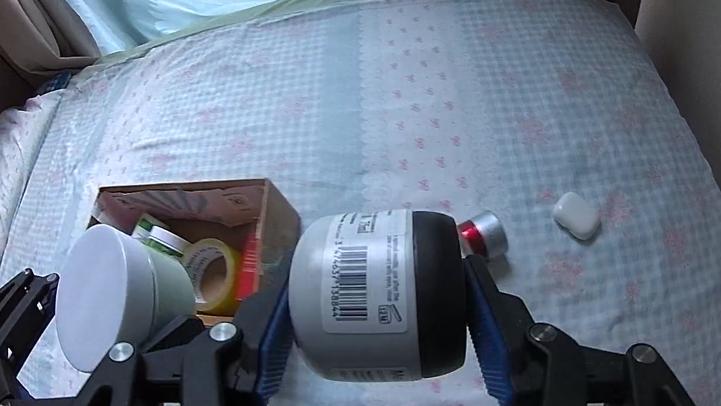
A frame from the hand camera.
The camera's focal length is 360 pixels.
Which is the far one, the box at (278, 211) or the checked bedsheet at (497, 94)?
The checked bedsheet
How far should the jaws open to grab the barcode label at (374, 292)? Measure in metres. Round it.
0.02 metres
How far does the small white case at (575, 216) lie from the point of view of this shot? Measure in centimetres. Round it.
38 centimetres
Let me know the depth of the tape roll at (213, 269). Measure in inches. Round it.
17 inches
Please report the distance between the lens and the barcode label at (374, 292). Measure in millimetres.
86 millimetres
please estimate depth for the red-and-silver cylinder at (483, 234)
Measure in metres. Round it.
0.36 metres
